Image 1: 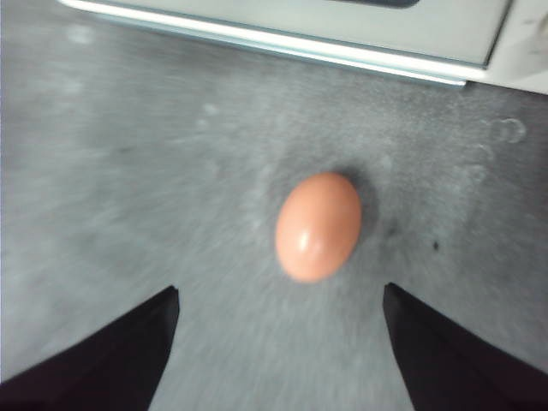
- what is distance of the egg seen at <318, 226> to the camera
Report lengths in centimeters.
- roughly 19.2cm
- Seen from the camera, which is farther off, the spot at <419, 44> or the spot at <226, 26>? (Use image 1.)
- the spot at <226, 26>
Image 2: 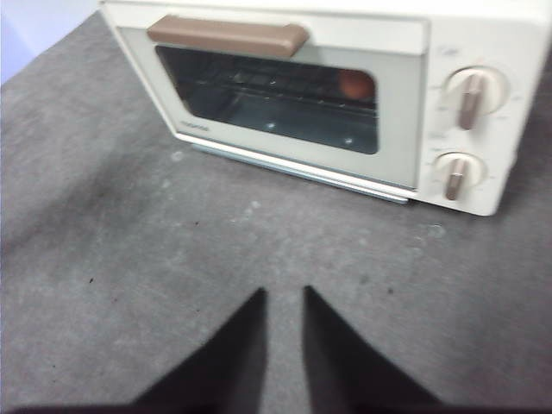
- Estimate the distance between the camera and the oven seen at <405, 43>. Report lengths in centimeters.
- roughly 24.7cm
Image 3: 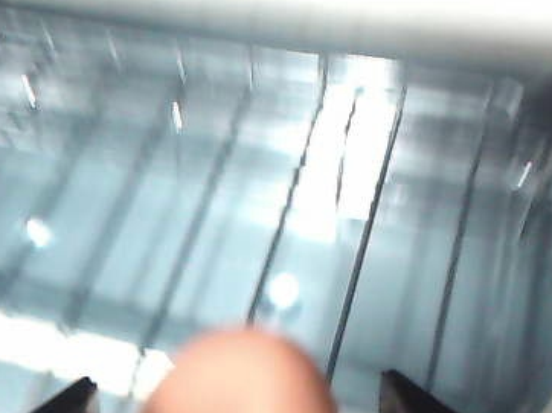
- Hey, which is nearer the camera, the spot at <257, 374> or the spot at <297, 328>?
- the spot at <257, 374>
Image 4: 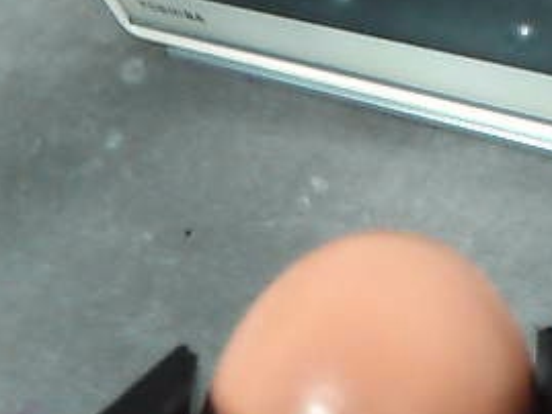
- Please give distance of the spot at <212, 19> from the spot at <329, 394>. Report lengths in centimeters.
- roughly 38.0cm
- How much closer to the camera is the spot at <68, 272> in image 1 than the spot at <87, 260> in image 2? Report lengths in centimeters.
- 16.0cm
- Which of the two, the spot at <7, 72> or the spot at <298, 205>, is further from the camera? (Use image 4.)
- the spot at <7, 72>
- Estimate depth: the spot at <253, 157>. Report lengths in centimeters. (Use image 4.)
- roughly 47.5cm
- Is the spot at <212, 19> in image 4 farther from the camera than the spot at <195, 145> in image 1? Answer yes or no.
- yes
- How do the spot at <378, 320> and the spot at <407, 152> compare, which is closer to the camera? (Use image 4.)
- the spot at <378, 320>
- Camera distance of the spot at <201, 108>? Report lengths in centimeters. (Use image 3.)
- roughly 27.0cm
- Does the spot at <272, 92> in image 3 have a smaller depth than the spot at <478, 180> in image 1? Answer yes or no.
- no
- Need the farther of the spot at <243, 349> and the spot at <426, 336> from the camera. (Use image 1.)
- the spot at <243, 349>
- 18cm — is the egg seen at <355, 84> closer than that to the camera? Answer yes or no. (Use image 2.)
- no
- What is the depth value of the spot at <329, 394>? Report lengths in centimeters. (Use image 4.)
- roughly 10.1cm
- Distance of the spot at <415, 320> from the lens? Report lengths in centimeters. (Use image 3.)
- roughly 24.3cm
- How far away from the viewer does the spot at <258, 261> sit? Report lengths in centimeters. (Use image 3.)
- roughly 25.8cm
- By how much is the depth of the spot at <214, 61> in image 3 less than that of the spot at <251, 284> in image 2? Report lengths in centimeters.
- 10.9cm
